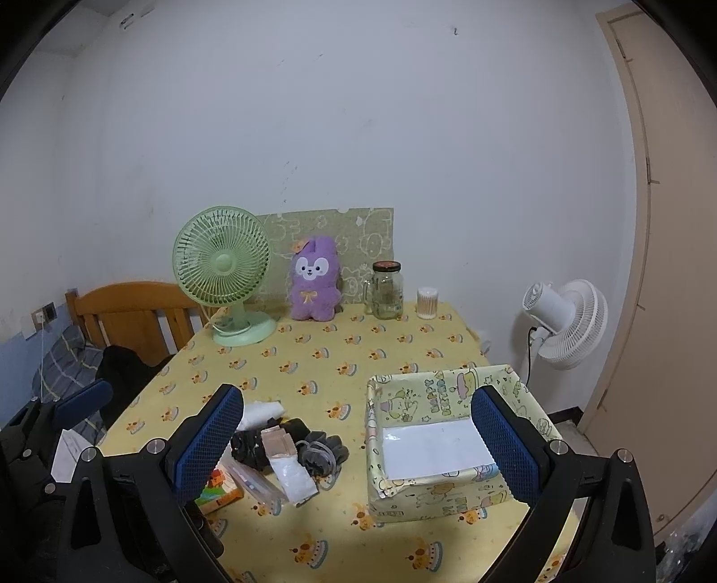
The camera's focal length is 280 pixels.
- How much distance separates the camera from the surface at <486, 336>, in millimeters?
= 876
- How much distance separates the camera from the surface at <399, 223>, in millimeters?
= 746
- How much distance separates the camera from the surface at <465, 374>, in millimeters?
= 331
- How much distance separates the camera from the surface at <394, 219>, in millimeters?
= 741
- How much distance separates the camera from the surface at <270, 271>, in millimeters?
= 801
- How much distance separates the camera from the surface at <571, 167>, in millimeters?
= 633
